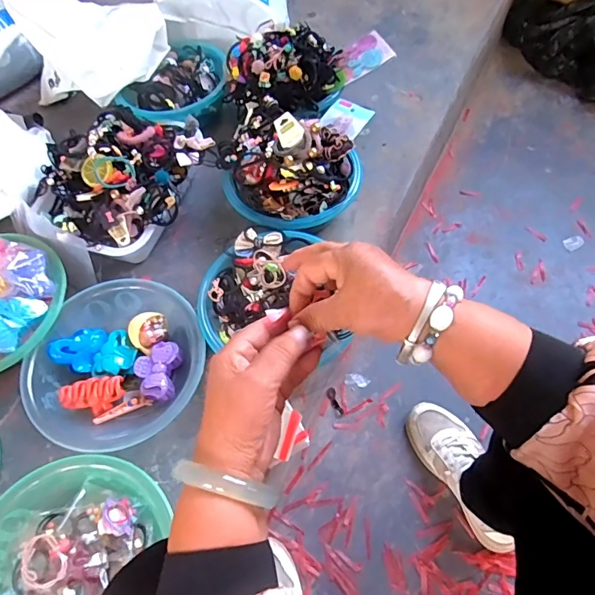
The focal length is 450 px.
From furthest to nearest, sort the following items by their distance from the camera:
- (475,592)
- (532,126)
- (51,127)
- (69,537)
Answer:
(532,126) → (51,127) → (475,592) → (69,537)

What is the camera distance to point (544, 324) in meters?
0.904

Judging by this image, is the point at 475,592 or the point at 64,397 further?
the point at 475,592

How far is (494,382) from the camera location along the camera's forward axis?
11.28 inches

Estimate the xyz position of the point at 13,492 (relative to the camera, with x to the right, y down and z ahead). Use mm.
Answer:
(-344, 236, 547)

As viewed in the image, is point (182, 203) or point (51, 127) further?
point (51, 127)

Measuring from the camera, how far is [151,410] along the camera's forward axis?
25.25 inches

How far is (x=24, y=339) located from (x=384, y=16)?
41.83 inches

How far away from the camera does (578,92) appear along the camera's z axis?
1253 mm

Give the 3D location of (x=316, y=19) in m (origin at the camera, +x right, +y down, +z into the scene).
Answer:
(0.047, -0.680, 1.102)

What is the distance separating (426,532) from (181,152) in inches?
28.65

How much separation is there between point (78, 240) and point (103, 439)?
29.4 cm

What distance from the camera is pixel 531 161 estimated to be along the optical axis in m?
1.113

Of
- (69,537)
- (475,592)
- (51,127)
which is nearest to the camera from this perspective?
(69,537)

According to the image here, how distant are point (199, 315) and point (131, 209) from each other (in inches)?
7.90

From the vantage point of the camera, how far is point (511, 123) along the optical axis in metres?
1.182

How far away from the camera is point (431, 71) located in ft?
3.304

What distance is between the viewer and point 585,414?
0.845 feet

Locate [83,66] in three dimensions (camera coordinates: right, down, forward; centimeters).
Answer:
(-39.1, -42.1, 82.3)

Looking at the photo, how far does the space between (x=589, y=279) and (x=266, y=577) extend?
3.034 feet

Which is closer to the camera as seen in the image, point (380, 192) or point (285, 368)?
point (285, 368)

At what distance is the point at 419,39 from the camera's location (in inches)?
41.59

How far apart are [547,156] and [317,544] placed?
3.346ft
